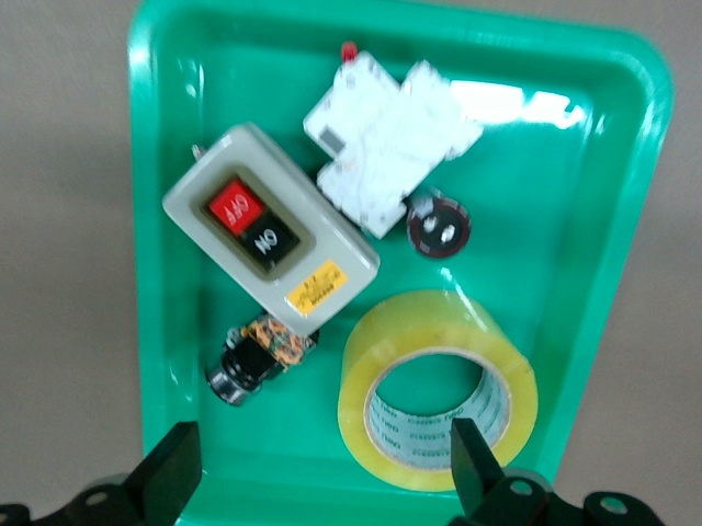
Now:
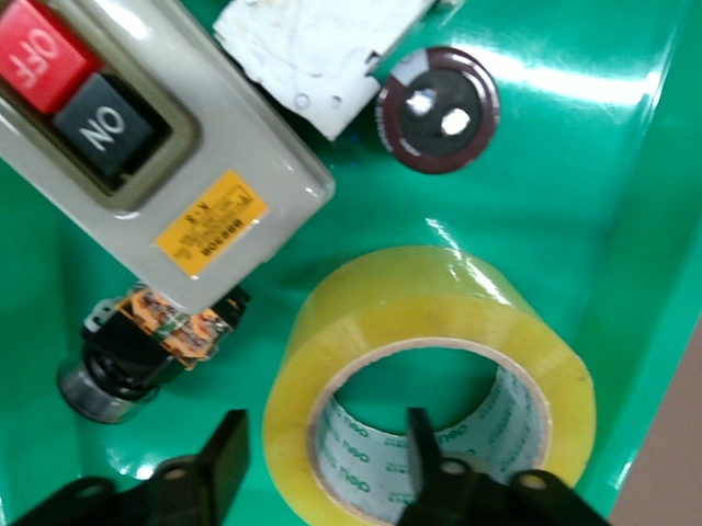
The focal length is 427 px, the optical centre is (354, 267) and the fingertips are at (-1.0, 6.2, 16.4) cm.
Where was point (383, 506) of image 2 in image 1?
[409, 456]
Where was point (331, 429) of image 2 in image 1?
[374, 410]
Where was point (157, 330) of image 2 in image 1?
[270, 346]
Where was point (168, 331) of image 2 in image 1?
[276, 346]
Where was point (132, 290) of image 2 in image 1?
[256, 323]
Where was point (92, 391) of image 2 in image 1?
[229, 384]
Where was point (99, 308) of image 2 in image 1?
[230, 333]
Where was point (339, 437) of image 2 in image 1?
[379, 415]
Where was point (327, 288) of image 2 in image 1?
[372, 318]
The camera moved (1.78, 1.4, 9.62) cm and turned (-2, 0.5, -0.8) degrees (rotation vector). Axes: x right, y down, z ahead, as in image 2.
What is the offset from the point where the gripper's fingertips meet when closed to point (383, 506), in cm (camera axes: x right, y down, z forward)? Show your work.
In image 1: (409, 456)
Lens distortion: small
With the camera's turn undone = (409, 456) rotated by (2, -0.5, 0.8) degrees = (402, 439)
Disparity in y = 439 - 506 = -67 px
Pixels from centre = 439 - 267 = 172 px
Depth = (focal length × move down - pixels from centre × move ahead) / disparity = (427 × 1.4 - 172 × 9.62) / (-67) = (597.8 - 1654.64) / (-67) = -1056.84 / (-67) = 15.8 cm
Right of the camera = (x - centre x) × depth / focal length = (383 - 354) × 15.8 / 427 = 1.1 cm
Down from the camera = (y - centre y) × depth / focal length = (506 - 267) × 15.8 / 427 = 8.8 cm
Offset = (right, down, depth) - fingertips = (1.1, 8.8, 15.8) - (-1.0, 6.2, 16.4) = (2.1, 2.6, -0.6) cm
Between the fingers? no
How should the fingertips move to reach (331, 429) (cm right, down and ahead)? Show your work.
In image 1: (374, 410)
Lens distortion: small
With the camera's turn undone = (374, 410) rotated by (2, -0.5, 0.8) degrees = (368, 394)
Disparity in x = 368 - 331 = 37 px
Pixels from centre = 368 - 354 = 14 px
Depth = (focal length × move right - pixels from centre × move ahead) / disparity = (427 × 1.78 - 14 × 9.62) / 37 = (760.06 - 134.68) / 37 = 625.38 / 37 = 16.9 cm
Right of the camera = (x - centre x) × depth / focal length = (331 - 354) × 16.9 / 427 = -0.9 cm
Down from the camera = (y - centre y) × depth / focal length = (429 - 267) × 16.9 / 427 = 6.4 cm
Offset = (right, down, depth) - fingertips = (-0.9, 6.4, 16.9) - (-1.0, 6.2, 16.4) = (0.1, 0.2, 0.5) cm
Between the fingers? yes
